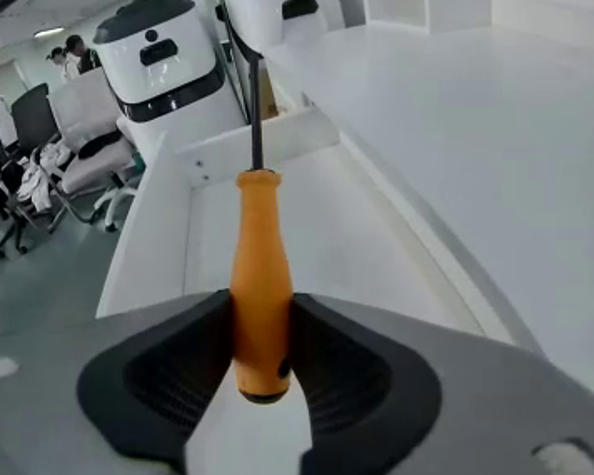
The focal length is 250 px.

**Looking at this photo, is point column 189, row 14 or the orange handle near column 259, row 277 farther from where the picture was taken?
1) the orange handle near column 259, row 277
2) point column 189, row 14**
2) point column 189, row 14

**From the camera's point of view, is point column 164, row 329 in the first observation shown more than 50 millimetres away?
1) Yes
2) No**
1) Yes

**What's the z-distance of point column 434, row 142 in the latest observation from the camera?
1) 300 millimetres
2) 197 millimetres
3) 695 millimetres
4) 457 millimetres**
2) 197 millimetres

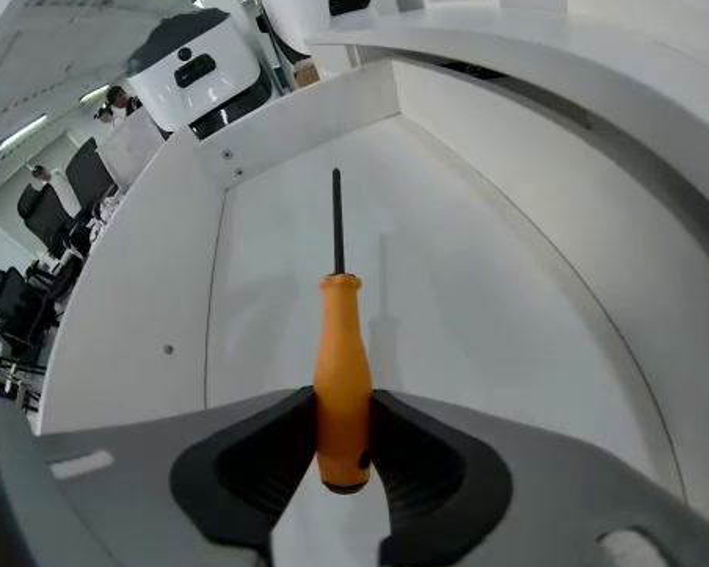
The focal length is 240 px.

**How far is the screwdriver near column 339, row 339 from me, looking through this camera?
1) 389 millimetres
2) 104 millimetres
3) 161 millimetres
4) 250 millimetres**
2) 104 millimetres

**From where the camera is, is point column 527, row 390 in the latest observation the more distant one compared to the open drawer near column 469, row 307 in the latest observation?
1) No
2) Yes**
1) No

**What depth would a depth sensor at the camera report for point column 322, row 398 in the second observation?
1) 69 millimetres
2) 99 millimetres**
2) 99 millimetres

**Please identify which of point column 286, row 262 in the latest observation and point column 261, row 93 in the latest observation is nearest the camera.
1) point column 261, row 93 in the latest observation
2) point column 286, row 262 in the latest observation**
2) point column 286, row 262 in the latest observation

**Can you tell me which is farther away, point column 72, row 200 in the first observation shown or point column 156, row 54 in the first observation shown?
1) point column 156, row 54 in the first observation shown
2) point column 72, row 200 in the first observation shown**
2) point column 72, row 200 in the first observation shown

